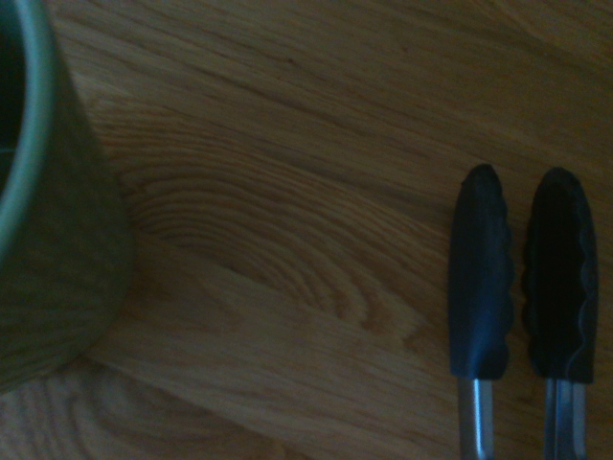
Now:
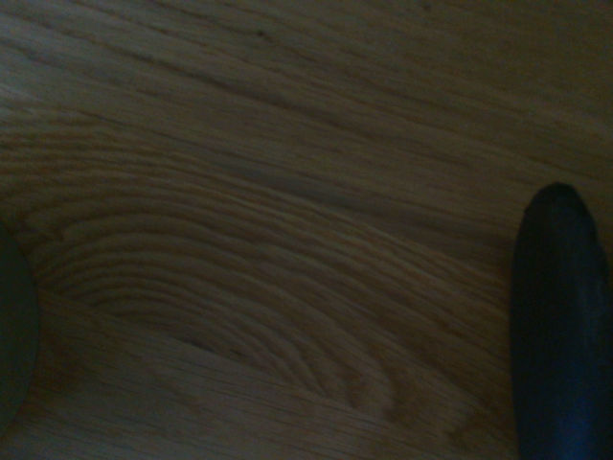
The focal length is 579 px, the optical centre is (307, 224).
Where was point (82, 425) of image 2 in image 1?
[152, 317]
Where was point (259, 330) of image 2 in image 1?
[277, 261]
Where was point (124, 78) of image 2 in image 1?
[194, 85]
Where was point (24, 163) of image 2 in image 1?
[122, 139]
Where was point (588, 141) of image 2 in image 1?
[513, 146]
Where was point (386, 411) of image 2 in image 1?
[362, 321]
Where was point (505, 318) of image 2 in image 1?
[448, 264]
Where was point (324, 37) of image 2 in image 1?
[332, 65]
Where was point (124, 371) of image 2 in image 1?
[183, 283]
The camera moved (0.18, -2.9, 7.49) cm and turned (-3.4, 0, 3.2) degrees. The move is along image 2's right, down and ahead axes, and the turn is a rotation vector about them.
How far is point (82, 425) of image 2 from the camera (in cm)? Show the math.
In image 1: (152, 317)
Lens distortion: small
Without the rotation = (152, 317) rotated by (3.4, 0, -3.2) degrees = (158, 290)
Shift in y = 290 - 425 = -135 px
Pixels from centre = 290 - 224 = 66 px
Depth = (focal length * move down - pixels from centre * move ahead) / shift = (579 * (-2.9) - 66 * 7.49) / (-135) = (-1679.1 - 494.34) / (-135) = -2173.44 / (-135) = 16.1 cm
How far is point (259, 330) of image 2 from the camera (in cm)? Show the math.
In image 1: (277, 261)
Lens distortion: small
Without the rotation = (277, 261) rotated by (3.4, 0, -3.2) degrees = (278, 228)
Shift in y = 228 - 330 = -102 px
Pixels from centre = 228 - 224 = 4 px
Depth = (focal length * move down - pixels from centre * move ahead) / shift = (579 * (-2.9) - 4 * 7.49) / (-102) = (-1679.1 - 29.96) / (-102) = -1709.06 / (-102) = 16.8 cm
